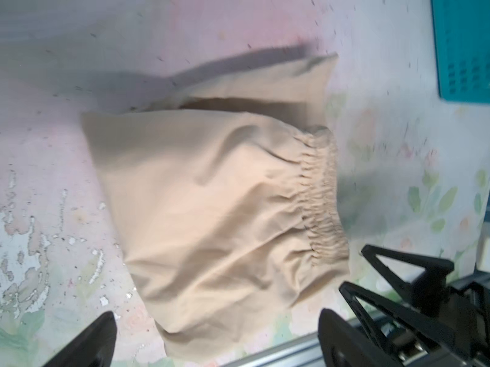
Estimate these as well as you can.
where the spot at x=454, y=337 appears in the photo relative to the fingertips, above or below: below
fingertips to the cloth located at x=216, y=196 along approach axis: 12 cm
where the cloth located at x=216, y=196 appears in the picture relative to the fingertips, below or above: above
